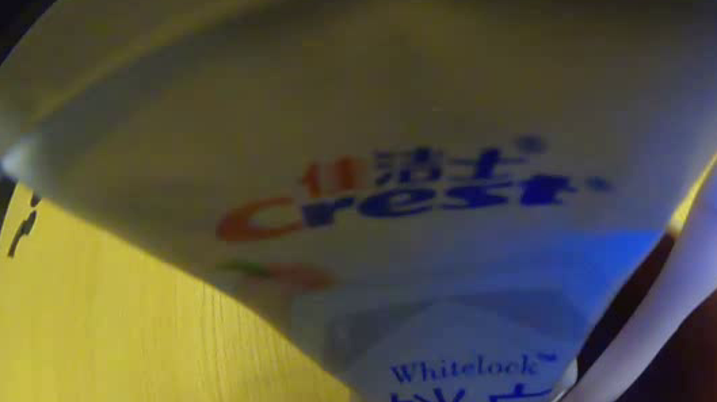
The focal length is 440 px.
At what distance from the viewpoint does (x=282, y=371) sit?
0.588ft

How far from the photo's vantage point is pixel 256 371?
0.604 feet

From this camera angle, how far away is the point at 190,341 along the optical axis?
0.682 feet

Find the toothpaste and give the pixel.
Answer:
[427,201]

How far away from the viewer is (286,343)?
0.606ft

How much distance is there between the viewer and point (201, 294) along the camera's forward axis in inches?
8.62
